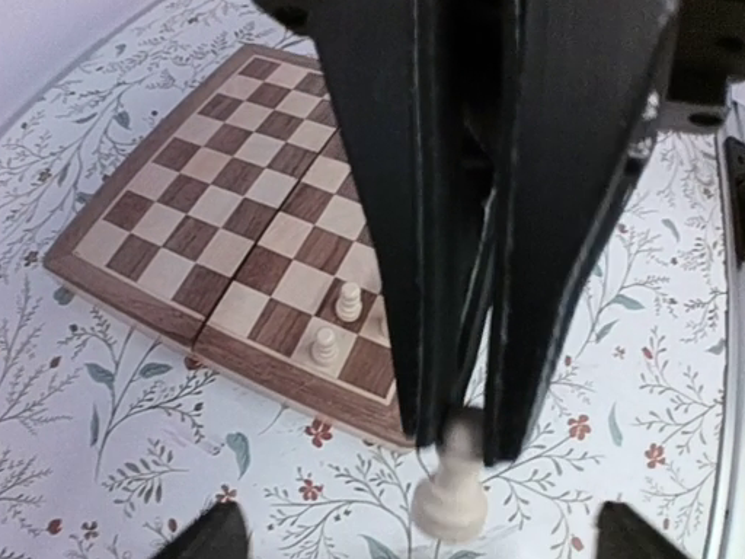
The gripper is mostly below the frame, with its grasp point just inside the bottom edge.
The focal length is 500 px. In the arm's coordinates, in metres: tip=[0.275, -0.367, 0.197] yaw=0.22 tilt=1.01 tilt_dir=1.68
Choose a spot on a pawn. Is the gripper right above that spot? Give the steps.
Pawn: pixel (450, 500)
Where the gripper would land: (421, 532)
Error right in the picture ≈ 0.003 m
Error up in the picture ≈ 0.005 m
Picture right, in the arm's axes = (cos(yaw), sin(yaw)) = (cos(0.22), sin(0.22)) = (0.976, 0.218)
Picture up, in the arm's axes = (-sin(yaw), cos(yaw)) = (-0.218, 0.976)
Move = error right × picture right + error up × picture up = 0.003 × (0.976, 0.218) + 0.005 × (-0.218, 0.976) = (0.002, 0.006) m
Goal = tip + move = (0.275, -0.367) + (0.002, 0.006) = (0.277, -0.361) m
Distance to move = √(0.002² + 0.006²) = 0.006 m
Lined up (within 0.02 m)? 0.006 < 0.02, so yes
